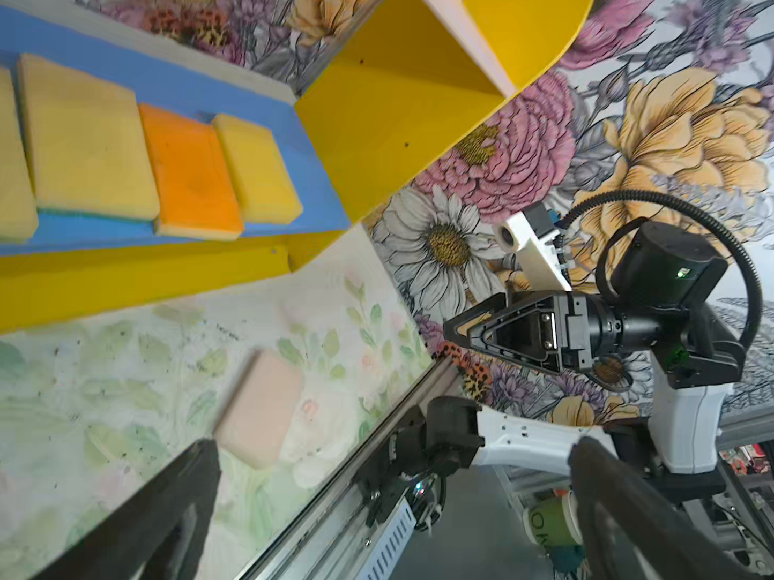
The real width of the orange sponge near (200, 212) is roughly 0.065 metres.
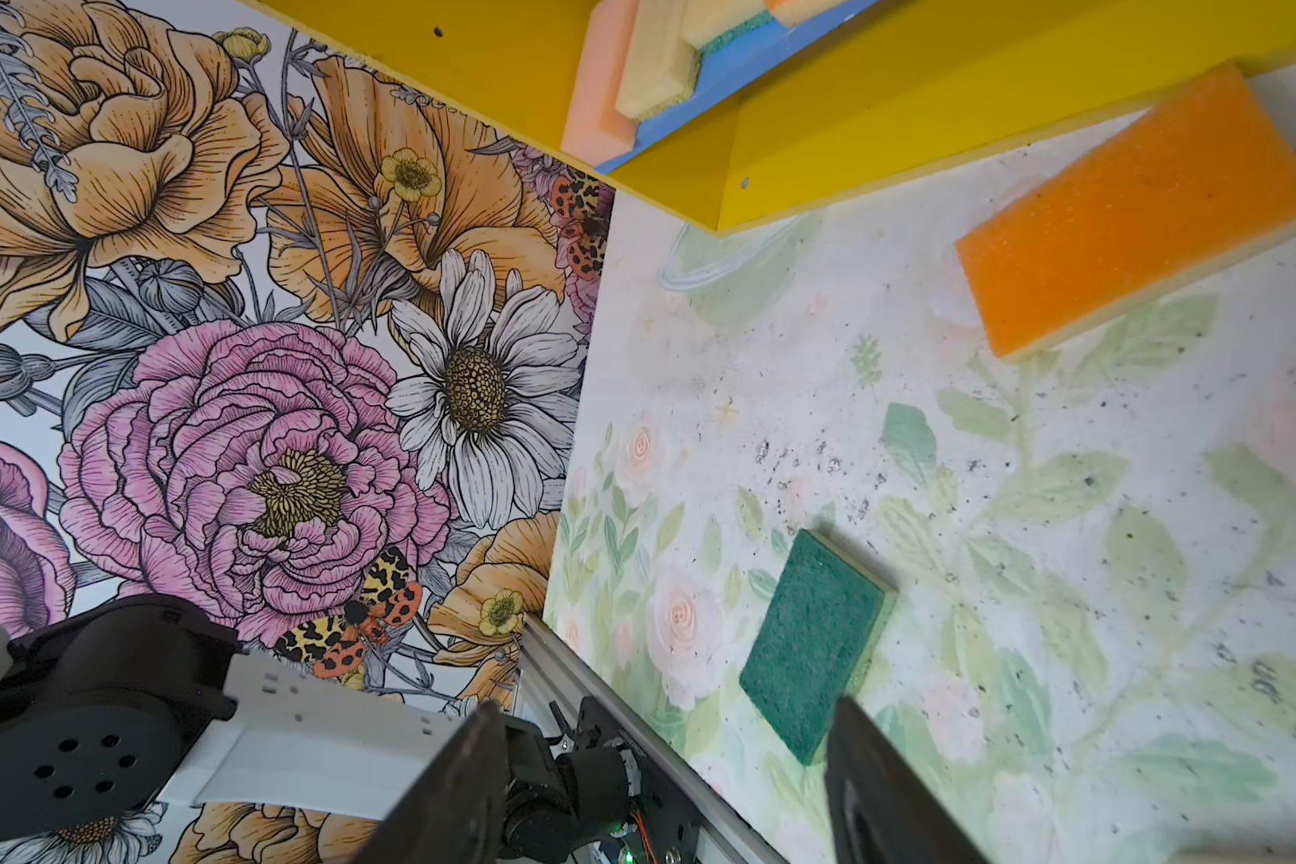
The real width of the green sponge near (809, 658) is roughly 0.072 metres.
